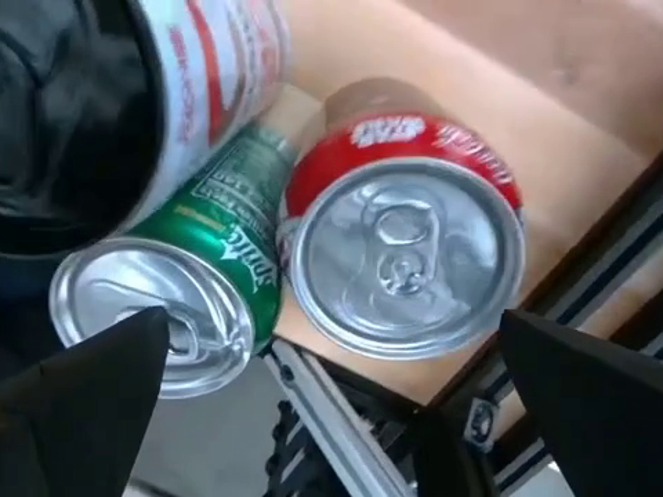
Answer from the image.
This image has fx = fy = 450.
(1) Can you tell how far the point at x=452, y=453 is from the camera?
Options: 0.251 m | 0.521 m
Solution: 0.251 m
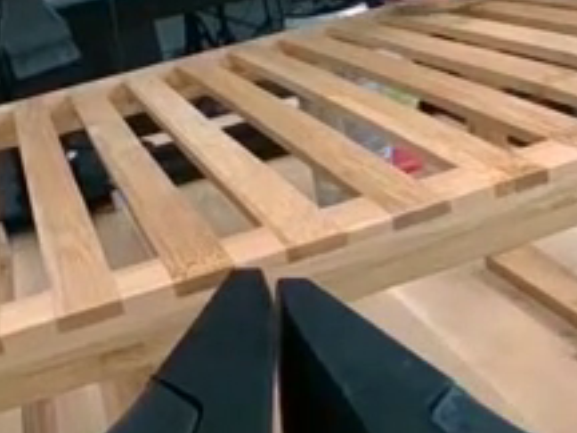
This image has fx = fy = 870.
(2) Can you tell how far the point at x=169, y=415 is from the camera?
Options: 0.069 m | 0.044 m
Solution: 0.069 m
